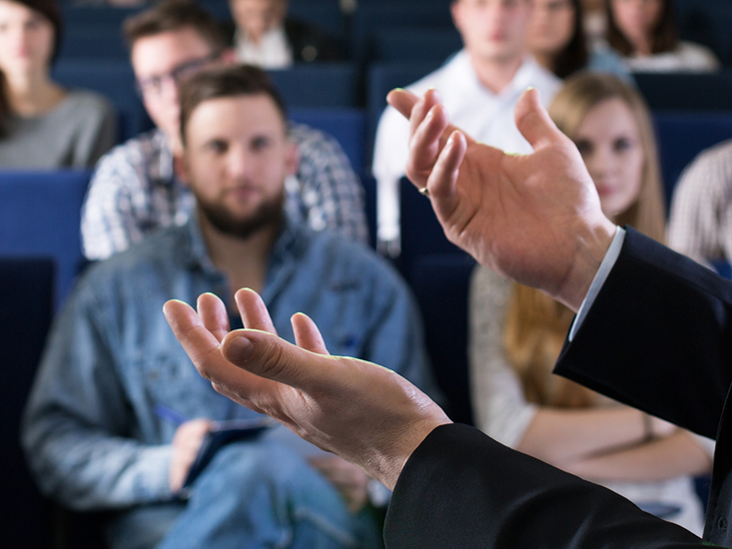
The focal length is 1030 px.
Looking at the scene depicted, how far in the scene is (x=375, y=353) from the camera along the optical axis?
1.29 m

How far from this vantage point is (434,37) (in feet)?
10.6

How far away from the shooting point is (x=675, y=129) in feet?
7.67

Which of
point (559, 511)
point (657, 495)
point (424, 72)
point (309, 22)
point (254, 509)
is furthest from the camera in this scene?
point (309, 22)

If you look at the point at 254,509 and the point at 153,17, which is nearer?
the point at 254,509

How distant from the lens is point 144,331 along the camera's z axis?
128cm

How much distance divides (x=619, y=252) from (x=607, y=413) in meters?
0.73

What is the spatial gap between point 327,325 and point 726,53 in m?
2.94

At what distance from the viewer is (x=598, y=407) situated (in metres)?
1.34

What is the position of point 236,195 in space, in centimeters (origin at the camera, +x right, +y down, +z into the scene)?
(-17, -11, 137)

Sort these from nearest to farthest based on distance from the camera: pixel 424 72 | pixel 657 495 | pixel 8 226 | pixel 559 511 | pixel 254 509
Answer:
pixel 559 511 < pixel 254 509 < pixel 657 495 < pixel 8 226 < pixel 424 72

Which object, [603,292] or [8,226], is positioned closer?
[603,292]

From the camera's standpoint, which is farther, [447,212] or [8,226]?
[8,226]

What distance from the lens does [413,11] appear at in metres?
3.79

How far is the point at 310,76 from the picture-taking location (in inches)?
109

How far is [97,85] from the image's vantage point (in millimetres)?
2787

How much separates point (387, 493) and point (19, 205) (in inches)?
36.7

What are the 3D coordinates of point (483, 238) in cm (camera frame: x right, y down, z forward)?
(7, -2, 64)

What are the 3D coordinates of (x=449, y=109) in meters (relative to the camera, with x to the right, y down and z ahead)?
(0.17, -0.34, 2.12)

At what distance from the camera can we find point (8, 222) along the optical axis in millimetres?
1783

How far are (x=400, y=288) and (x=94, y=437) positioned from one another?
1.41 ft

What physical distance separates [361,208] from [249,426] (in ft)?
2.42

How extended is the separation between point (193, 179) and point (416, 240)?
536 millimetres
